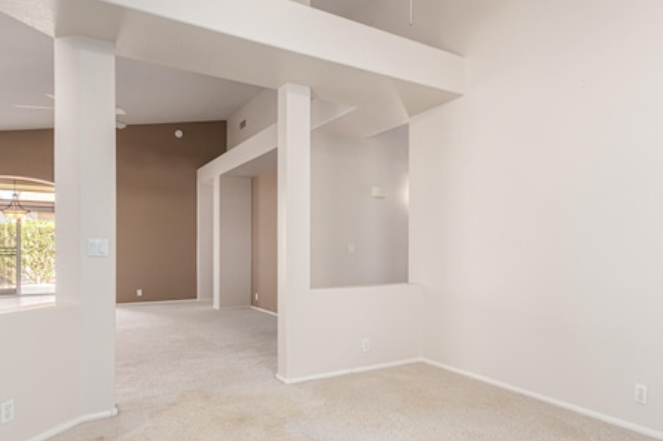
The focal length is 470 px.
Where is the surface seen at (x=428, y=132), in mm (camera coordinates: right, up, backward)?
(970, 862, -4584)

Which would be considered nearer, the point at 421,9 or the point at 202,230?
the point at 421,9

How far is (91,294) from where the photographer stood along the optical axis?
3153 mm

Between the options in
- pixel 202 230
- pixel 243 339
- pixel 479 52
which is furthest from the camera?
pixel 202 230

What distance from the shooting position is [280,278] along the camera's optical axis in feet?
13.2

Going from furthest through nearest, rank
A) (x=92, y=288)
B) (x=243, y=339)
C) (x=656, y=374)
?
(x=243, y=339), (x=92, y=288), (x=656, y=374)

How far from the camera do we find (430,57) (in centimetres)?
399

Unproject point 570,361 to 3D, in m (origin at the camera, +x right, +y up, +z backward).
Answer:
(1.69, -1.00, -3.16)

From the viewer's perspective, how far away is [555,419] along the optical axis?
9.71ft

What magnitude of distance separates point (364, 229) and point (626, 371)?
4047 mm

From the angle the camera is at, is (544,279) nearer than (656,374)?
No

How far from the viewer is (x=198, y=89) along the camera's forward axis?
756cm

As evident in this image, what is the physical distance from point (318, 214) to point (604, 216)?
3815 mm

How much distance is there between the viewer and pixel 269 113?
7.79 meters

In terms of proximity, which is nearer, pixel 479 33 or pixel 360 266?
pixel 479 33

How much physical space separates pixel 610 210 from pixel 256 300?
21.9 feet

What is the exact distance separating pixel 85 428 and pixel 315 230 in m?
3.71

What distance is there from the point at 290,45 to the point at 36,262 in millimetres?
9942

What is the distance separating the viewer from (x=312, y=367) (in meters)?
3.96

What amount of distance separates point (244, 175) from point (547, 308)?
6.47 meters

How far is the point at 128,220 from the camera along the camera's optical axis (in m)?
9.21

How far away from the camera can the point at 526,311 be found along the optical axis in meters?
3.50

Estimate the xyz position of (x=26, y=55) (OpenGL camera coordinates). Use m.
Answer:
(-3.20, 1.73, -5.22)
